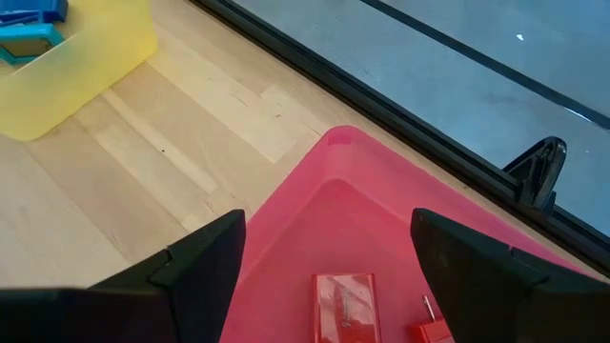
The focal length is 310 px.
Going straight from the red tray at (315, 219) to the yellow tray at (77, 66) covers 10.1 in.
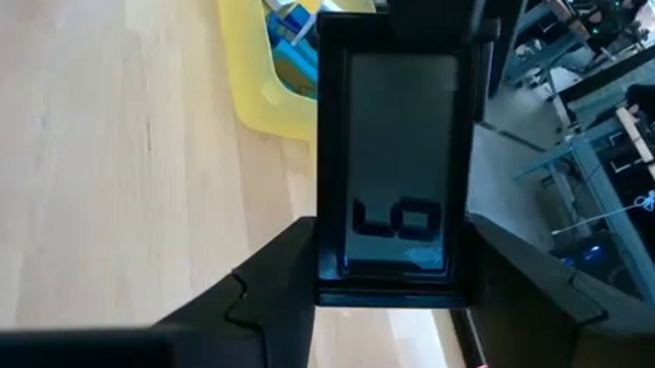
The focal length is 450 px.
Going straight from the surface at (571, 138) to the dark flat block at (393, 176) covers 126.5 in.
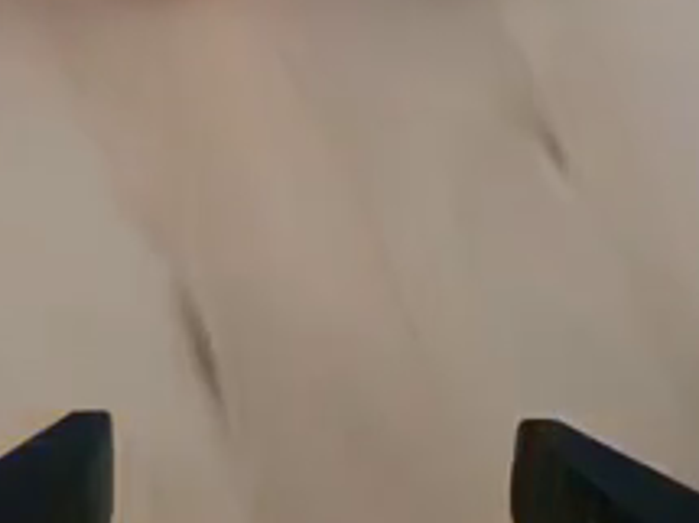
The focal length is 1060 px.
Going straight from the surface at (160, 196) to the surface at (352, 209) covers 1.6 in.
